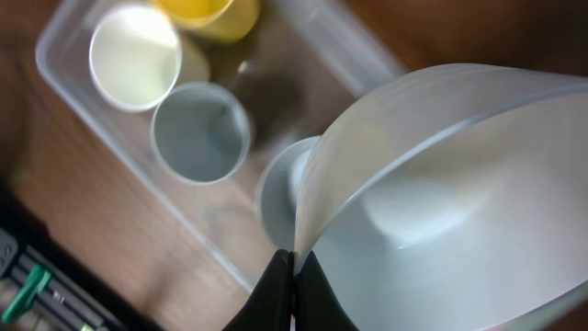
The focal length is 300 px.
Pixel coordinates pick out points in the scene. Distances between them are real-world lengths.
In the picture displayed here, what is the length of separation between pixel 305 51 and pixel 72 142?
28.4 centimetres

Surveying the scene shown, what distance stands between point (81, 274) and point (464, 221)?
0.41m

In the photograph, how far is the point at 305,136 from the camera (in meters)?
0.30

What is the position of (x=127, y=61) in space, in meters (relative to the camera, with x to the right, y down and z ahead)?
(-0.125, -0.078, 0.225)

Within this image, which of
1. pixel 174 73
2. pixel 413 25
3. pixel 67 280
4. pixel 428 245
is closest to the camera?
pixel 428 245

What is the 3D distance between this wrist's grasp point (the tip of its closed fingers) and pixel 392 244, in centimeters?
7.3

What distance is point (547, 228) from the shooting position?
0.404 ft

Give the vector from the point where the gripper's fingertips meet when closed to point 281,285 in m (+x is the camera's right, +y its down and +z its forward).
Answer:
(-0.002, -0.007, -0.026)

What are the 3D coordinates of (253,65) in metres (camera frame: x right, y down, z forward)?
(-0.038, -0.099, 0.300)

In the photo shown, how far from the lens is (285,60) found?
0.968 ft

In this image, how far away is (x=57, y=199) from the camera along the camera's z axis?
353 millimetres

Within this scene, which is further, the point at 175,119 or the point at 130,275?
the point at 130,275

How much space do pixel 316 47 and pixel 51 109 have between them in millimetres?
307

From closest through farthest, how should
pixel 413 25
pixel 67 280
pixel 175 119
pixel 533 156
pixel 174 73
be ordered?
pixel 533 156 < pixel 174 73 < pixel 175 119 < pixel 413 25 < pixel 67 280

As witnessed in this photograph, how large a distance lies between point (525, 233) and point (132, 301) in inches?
15.60

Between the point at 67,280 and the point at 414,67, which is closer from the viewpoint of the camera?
the point at 414,67

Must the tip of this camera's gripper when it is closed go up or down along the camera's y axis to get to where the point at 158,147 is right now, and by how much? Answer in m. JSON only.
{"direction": "up", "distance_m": 0.048}

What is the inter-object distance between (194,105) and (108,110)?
0.13m

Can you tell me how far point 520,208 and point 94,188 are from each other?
1.293 feet

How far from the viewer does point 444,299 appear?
0.443ft

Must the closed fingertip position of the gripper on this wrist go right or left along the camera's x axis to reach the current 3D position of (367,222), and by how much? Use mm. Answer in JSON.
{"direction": "right", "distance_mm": 37}

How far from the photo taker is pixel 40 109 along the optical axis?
34.0 centimetres

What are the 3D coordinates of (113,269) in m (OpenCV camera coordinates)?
(-0.214, 0.127, 0.355)

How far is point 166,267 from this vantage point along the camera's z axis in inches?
13.56

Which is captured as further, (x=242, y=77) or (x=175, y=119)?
(x=242, y=77)

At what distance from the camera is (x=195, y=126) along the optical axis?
286 mm

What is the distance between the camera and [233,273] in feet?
1.09
